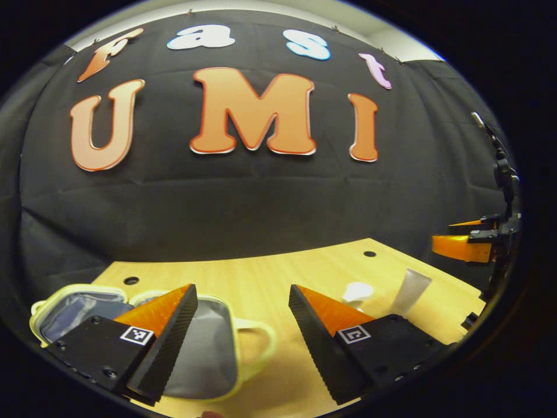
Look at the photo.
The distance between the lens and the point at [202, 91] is 41.0 centimetres.
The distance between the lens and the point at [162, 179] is 46.2 centimetres.
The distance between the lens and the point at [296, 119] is 53.2 centimetres.
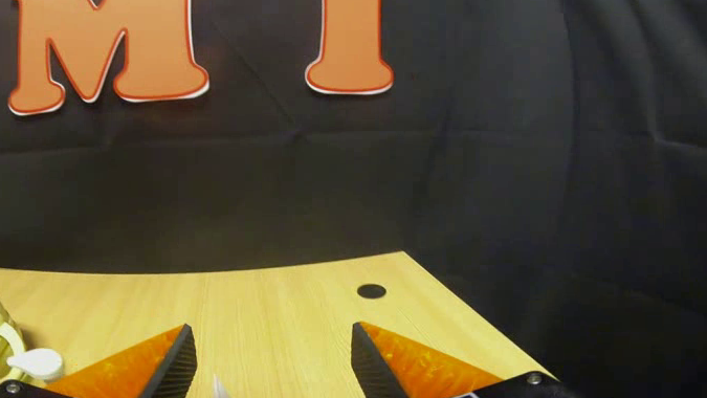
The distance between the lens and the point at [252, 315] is 48.5 centimetres.
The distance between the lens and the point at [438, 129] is 63.8 centimetres.
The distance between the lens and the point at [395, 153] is 62.0 centimetres.
